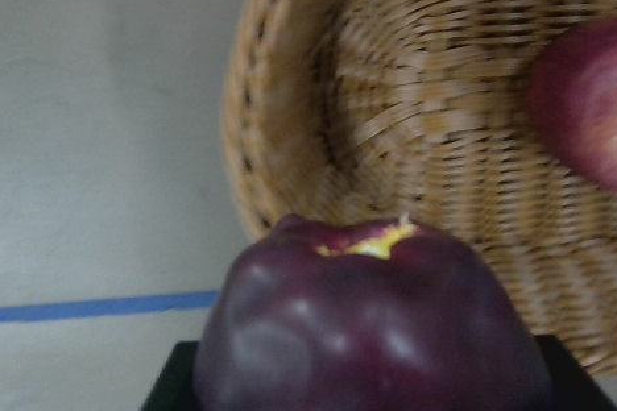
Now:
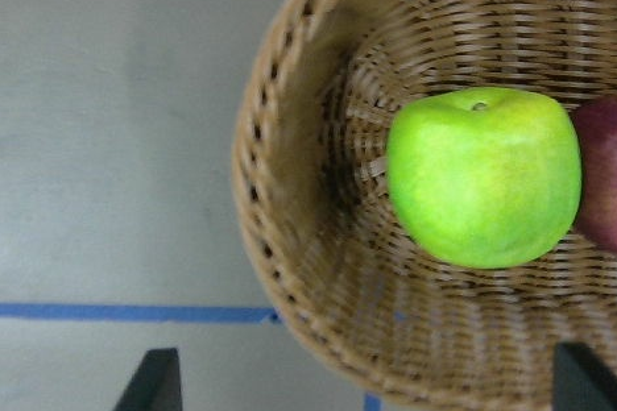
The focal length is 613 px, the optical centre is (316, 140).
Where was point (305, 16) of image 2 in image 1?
out of view
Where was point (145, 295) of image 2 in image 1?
[148, 284]
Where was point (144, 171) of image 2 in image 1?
[134, 155]
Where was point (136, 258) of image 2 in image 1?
[135, 247]
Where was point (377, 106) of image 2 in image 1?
[370, 61]
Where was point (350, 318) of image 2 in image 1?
hidden
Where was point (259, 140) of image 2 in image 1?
[249, 105]
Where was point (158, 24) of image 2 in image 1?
out of view
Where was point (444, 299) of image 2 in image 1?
hidden
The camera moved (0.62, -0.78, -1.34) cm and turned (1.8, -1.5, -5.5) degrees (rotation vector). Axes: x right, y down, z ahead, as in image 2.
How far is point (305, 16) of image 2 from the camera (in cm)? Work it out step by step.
In image 1: out of view, so can't triangulate
Depth ≈ 23.4 cm
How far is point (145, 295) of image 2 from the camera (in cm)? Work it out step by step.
In image 1: (148, 284)
Lens distortion: small
Without the rotation = (148, 284) rotated by (-1.8, 1.5, 5.5) degrees = (150, 287)
Shift in y = 287 - 295 = -8 px, too small to triangulate
Depth ≈ 33.7 cm
